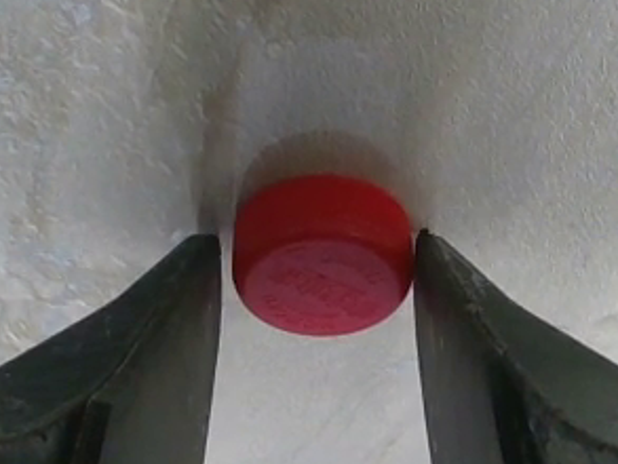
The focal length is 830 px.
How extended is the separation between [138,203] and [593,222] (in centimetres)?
8.2

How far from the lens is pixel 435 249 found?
5.31 inches

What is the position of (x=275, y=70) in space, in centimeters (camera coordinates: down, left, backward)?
(-2.5, 0.5, -12.5)

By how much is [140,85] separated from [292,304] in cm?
4.6

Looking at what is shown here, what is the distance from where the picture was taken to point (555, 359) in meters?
0.089

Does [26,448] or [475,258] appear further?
[475,258]

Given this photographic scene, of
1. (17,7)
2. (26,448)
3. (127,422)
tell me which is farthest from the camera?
(17,7)

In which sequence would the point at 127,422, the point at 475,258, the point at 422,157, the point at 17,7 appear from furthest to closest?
1. the point at 475,258
2. the point at 422,157
3. the point at 17,7
4. the point at 127,422

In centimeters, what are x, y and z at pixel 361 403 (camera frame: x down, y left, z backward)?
(4.0, -1.2, -19.8)

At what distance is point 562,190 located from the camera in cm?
14.4

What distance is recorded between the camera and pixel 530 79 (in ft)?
0.412

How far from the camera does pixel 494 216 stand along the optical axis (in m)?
0.149

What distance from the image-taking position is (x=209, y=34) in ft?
0.393

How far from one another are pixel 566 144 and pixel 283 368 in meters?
0.083

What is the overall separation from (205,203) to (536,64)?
6.1 cm

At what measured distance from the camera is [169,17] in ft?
0.385

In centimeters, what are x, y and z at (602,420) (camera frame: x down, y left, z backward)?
(1.6, -2.4, -7.0)

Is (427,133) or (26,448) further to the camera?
(427,133)

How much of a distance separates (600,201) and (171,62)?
7.8 centimetres

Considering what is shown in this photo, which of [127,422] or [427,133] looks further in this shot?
[427,133]

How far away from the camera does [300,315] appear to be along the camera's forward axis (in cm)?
14.9

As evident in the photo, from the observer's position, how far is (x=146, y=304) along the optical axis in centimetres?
10.9

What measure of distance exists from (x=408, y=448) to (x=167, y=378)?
0.417 feet
